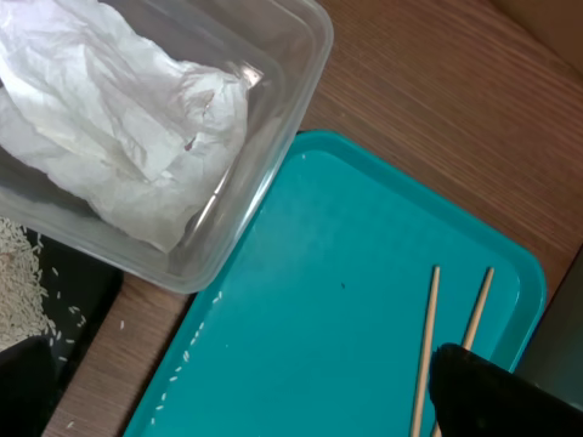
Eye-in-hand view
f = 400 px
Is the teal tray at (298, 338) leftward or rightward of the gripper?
right
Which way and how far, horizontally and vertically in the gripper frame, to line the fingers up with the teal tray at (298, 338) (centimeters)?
4.7 centimeters right and 17.2 centimeters down
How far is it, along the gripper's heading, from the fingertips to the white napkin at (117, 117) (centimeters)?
18.2 centimeters
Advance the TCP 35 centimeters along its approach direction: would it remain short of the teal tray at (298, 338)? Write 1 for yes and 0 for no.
0
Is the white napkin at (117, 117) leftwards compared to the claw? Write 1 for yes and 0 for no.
1
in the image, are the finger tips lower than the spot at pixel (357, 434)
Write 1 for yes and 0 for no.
0
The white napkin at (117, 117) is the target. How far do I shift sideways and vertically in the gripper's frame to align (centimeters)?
8.0 centimeters left and 2.1 centimeters up
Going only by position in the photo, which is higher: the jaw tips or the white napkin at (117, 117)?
the white napkin at (117, 117)
